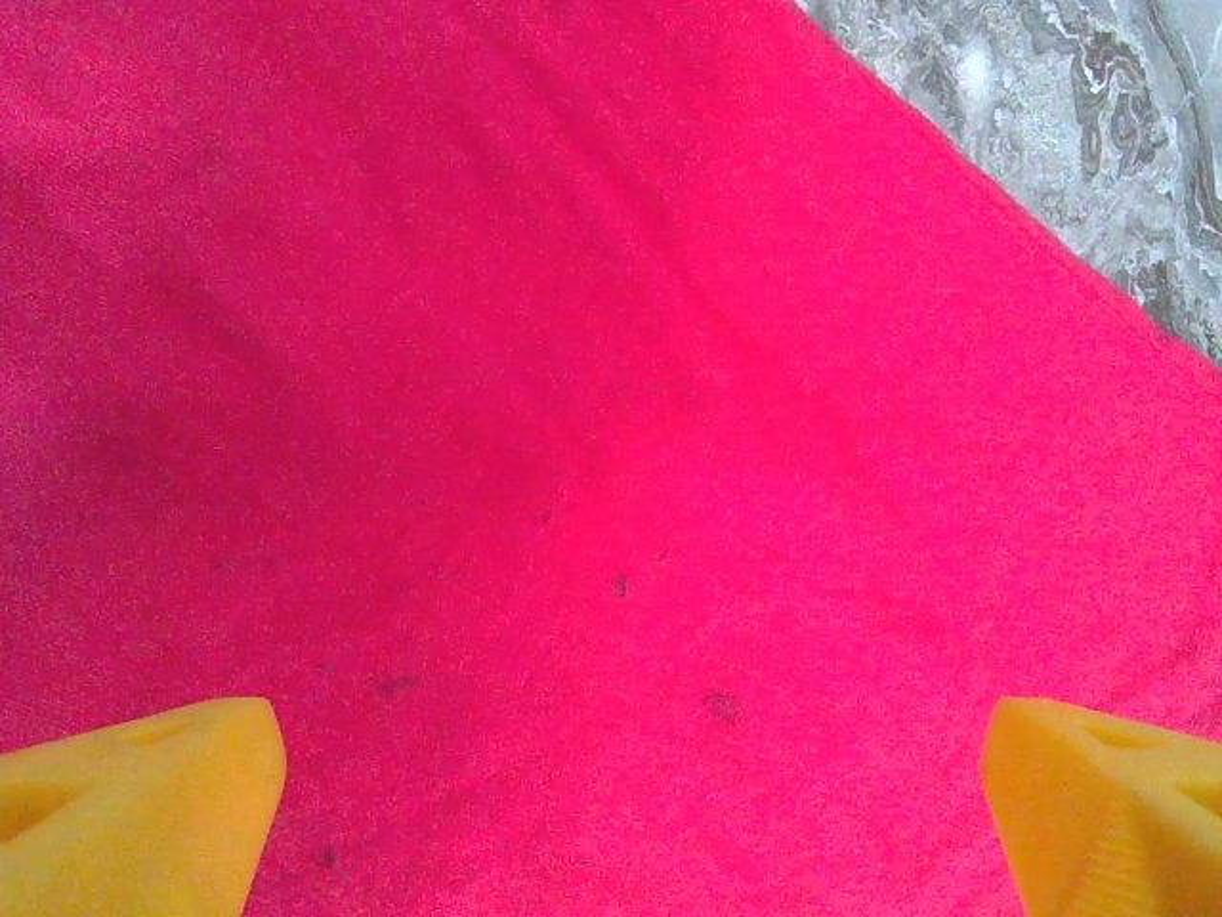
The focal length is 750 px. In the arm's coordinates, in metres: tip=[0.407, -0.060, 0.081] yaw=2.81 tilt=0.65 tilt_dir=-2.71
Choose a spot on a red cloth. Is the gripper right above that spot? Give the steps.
Red cloth: pixel (558, 396)
Spot straight below the gripper: (478, 632)
Gap right in the picture: about 0.017 m
Gap up in the picture: about 0.047 m
Picture right, in the arm's axes = (cos(yaw), sin(yaw)) = (cos(2.81), sin(2.81)) = (-0.946, 0.326)
Picture up, in the arm's axes = (-sin(yaw), cos(yaw)) = (-0.326, -0.946)
Move = gap right * picture right + gap up * picture up = 0.017 * (-0.946, 0.326) + 0.047 * (-0.326, -0.946) = (-0.031, -0.039) m
New position = tip + move = (0.407, -0.060) + (-0.031, -0.039) = (0.376, -0.099) m
Length of the move = sqrt((-0.031)^2 + (-0.039)^2) = 0.050 m
Lined up (within 0.02 m)? 0.050 >= 0.02, so no
